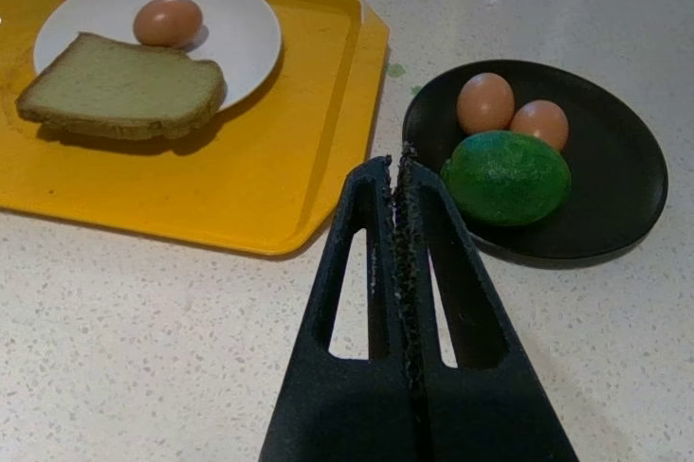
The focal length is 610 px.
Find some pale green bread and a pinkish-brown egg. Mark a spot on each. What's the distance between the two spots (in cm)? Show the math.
Pale green bread: pixel (121, 91), depth ≈ 46.5 cm
Pinkish-brown egg: pixel (538, 119), depth ≈ 44.2 cm
Gap in the image plane ≈ 31.1 cm
Depth gap = 46.5 − 44.2 = 2.3 cm
Total distance = √(gap in the image plane² + depth gap²) = √(31.1² + 2.3²) = 31.2 cm
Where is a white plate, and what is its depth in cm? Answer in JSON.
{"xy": [239, 45], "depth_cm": 52.0}
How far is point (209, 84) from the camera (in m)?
0.464
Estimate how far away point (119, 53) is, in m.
0.494
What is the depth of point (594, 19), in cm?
59.0
